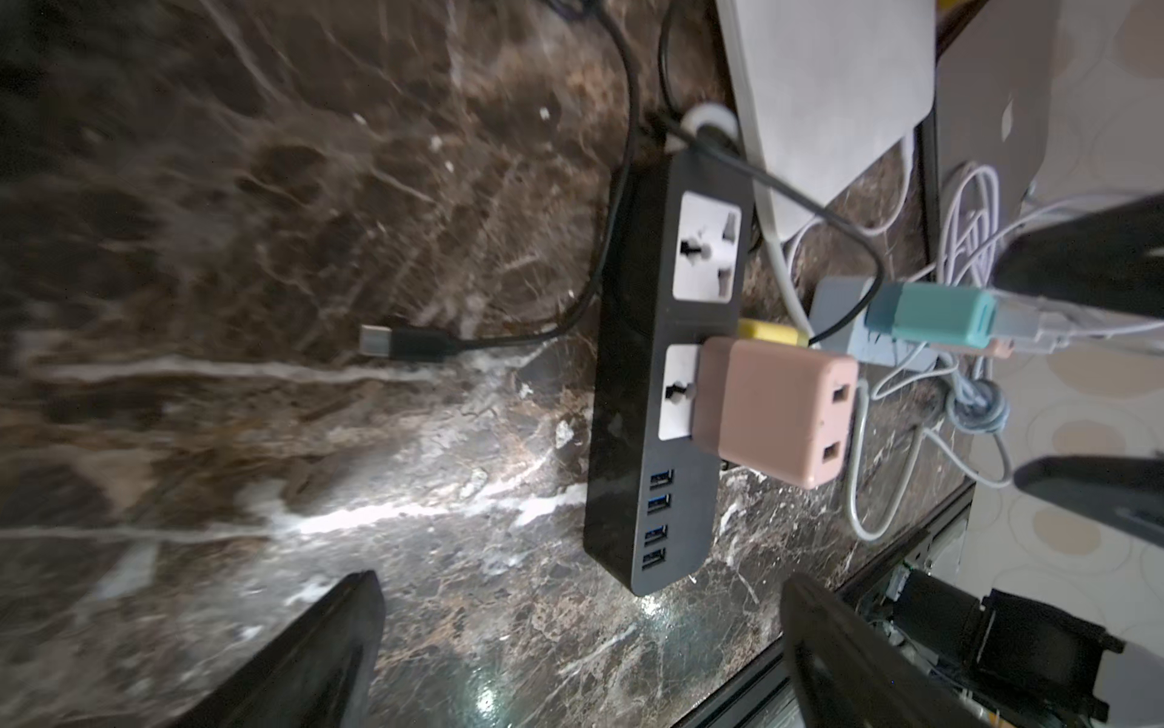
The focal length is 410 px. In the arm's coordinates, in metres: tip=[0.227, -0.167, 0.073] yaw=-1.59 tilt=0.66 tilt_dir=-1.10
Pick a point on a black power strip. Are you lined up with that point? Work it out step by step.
Black power strip: at (668, 409)
Spot straight below the gripper: (477, 487)
Gap right in the image ≈ 0.063 m
Gap up in the image ≈ 0.024 m
Image right, in the arm's axes = (cos(yaw), sin(yaw)) = (cos(-1.59), sin(-1.59)) = (-0.019, -1.000)
Image up, in the arm's axes = (-sin(yaw), cos(yaw)) = (1.000, -0.019)
Move = gap right × image right + gap up × image up = 0.063 × (-0.019, -1.000) + 0.024 × (1.000, -0.019) = (0.023, -0.063) m
New position = tip + move = (0.227, -0.167) + (0.023, -0.063) = (0.250, -0.230) m
Distance to move = √(0.023² + (-0.063)²) = 0.067 m
Lined up (within 0.02 m)? 0.067 ≥ 0.02, so no
